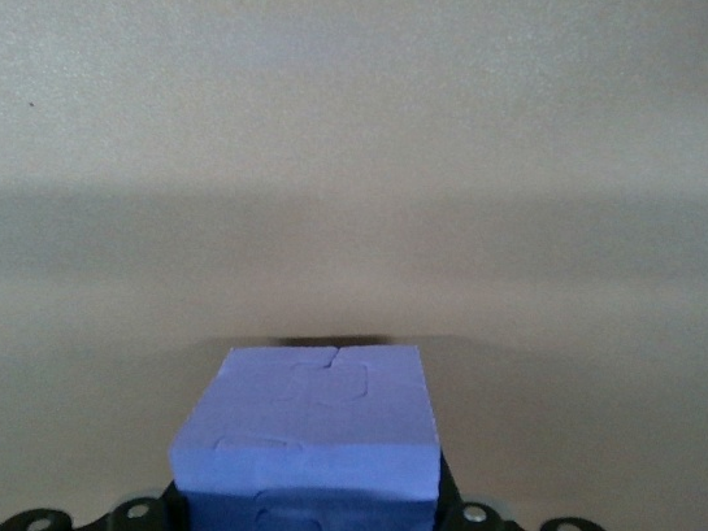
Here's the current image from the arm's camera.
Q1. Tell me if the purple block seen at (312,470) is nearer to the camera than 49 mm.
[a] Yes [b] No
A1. b

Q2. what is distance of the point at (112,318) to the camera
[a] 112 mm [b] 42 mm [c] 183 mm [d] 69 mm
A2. c

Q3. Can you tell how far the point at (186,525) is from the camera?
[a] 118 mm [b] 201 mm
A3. a

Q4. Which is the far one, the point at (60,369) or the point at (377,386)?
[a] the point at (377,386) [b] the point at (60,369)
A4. b

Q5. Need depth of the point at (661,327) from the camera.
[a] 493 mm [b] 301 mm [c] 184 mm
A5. c

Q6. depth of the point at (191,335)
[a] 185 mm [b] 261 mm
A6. a

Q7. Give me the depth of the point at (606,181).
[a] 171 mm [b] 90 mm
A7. a

